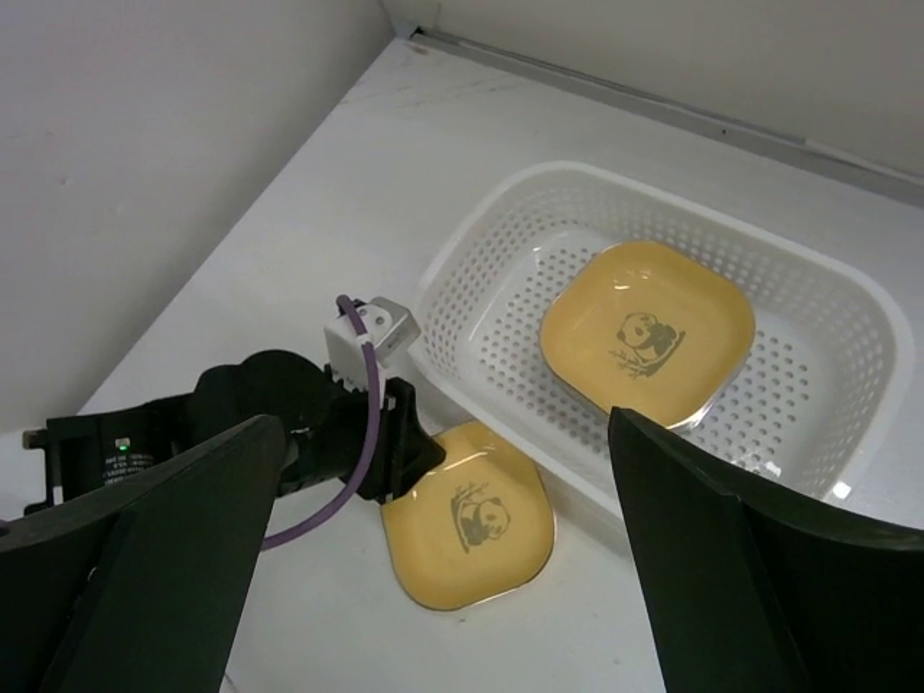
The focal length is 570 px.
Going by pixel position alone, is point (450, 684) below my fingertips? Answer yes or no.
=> Yes
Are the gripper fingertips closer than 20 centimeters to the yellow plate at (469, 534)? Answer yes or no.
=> No
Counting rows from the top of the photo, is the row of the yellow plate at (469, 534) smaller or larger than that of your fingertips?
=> Larger
